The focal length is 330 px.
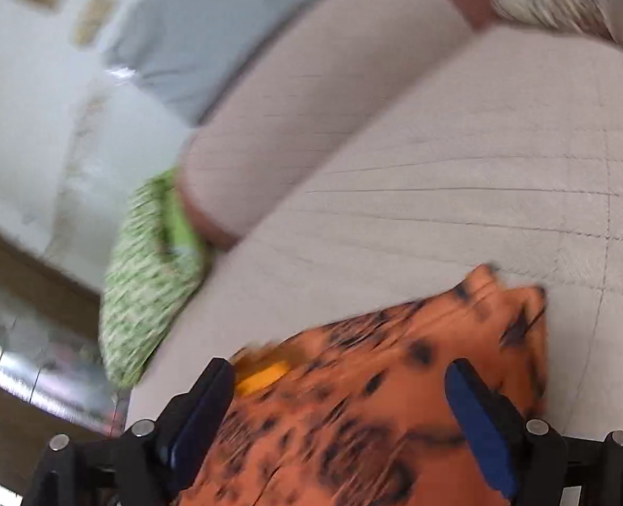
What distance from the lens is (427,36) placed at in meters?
0.396

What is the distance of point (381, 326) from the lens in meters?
0.238

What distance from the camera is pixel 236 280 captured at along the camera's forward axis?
58.0cm

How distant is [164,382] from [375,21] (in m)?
0.825

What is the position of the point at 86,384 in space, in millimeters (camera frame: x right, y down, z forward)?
(-885, 489, 951)

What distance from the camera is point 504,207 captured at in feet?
0.722

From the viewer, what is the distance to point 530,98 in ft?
0.802

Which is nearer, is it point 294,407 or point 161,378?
point 294,407

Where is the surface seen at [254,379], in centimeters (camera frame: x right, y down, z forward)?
(-6.1, 13.1, 31.6)

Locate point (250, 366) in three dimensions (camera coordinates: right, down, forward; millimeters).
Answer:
(-67, 122, 330)

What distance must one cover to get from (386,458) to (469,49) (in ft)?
1.746

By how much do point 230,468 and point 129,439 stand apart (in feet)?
0.882

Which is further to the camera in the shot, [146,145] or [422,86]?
[146,145]

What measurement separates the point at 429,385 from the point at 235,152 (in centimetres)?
56.2

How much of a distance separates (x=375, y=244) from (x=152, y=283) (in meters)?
0.555

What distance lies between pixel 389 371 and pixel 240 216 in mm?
539

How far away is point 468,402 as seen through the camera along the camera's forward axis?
8.3 cm

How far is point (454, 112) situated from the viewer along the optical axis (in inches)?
13.07

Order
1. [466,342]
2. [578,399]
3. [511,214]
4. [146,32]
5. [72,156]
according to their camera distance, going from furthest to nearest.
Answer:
1. [72,156]
2. [146,32]
3. [511,214]
4. [466,342]
5. [578,399]

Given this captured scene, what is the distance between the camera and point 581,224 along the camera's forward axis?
0.160 m

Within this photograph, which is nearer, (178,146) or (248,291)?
(248,291)

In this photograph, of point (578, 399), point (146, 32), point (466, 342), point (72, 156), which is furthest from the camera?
point (72, 156)

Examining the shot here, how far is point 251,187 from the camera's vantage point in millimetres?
632
